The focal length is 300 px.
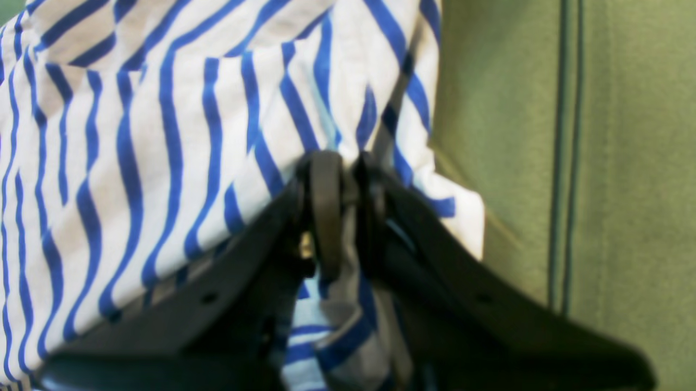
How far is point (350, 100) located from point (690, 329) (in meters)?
0.132

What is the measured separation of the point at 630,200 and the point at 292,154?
0.389 feet

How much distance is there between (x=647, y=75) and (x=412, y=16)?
8.3 cm

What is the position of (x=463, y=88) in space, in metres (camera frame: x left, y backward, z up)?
(-0.044, -0.114, 0.041)

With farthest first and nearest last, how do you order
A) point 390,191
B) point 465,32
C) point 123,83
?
point 123,83
point 465,32
point 390,191

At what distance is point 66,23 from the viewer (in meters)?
0.151

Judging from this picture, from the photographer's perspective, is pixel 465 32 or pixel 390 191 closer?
pixel 390 191

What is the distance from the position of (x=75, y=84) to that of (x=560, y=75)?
22.6 centimetres

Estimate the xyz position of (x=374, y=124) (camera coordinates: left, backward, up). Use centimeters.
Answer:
(-0.9, -10.7, 2.6)

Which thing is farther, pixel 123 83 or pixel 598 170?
pixel 123 83

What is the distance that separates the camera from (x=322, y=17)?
0.421 ft

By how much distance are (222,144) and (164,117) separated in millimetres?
33

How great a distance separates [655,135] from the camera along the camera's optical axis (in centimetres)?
9.8

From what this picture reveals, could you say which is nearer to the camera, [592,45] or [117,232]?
[592,45]

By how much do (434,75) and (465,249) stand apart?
0.071 metres

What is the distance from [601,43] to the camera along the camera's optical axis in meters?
0.105

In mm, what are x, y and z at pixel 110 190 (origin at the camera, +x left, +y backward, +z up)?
(114, -142, 2)

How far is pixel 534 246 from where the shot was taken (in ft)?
0.335

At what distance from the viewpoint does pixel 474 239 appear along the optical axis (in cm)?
10.2

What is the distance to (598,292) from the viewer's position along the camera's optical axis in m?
0.097

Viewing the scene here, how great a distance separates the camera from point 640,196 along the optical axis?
3.82 inches

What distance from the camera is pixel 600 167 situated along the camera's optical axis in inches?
3.96

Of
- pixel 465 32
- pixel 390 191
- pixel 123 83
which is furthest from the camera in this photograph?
pixel 123 83
